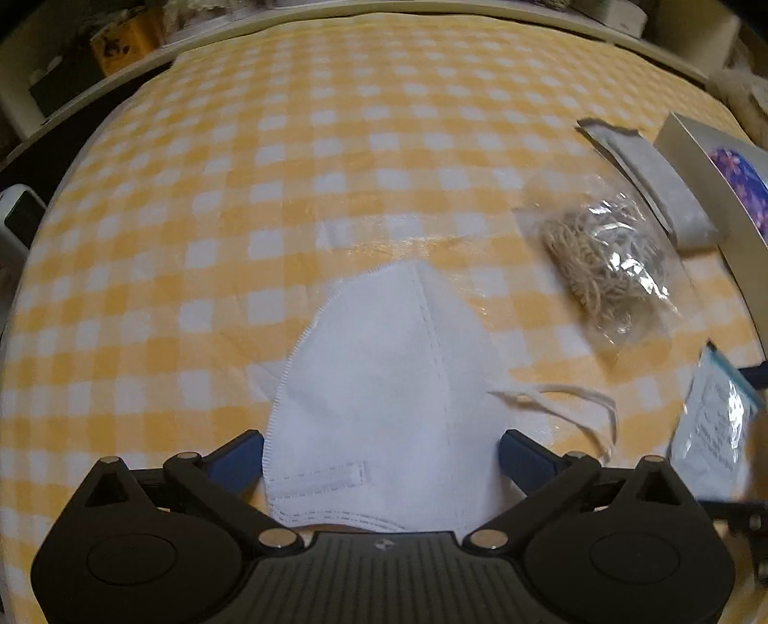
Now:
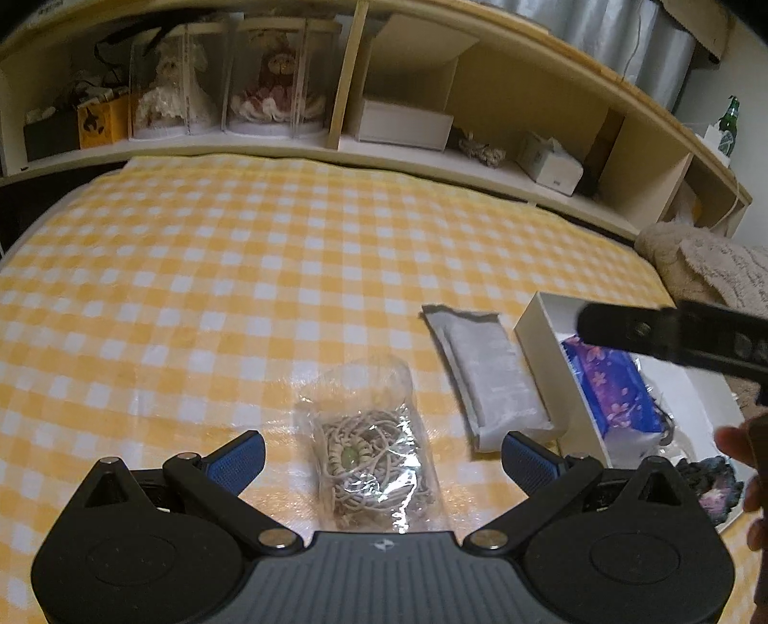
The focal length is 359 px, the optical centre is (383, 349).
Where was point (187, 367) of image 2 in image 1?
[379, 187]
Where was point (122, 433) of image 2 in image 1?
[322, 274]
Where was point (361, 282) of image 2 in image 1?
[512, 102]
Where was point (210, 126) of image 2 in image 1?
[256, 8]
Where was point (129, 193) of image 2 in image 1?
[199, 75]
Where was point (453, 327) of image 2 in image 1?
[615, 138]
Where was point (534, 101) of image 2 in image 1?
out of view
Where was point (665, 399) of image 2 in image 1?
out of view
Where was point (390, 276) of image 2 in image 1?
[534, 96]
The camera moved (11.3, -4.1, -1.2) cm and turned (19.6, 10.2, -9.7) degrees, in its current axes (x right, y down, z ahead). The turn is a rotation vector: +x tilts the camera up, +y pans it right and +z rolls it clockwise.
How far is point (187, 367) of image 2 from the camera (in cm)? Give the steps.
Match in image 1: (379, 187)
Lens distortion: too large to triangulate
Depth ≈ 23.4 cm
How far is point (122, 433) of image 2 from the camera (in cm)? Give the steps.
Match in image 1: (322, 274)
Lens distortion: too large to triangulate
Depth ≈ 18.7 cm
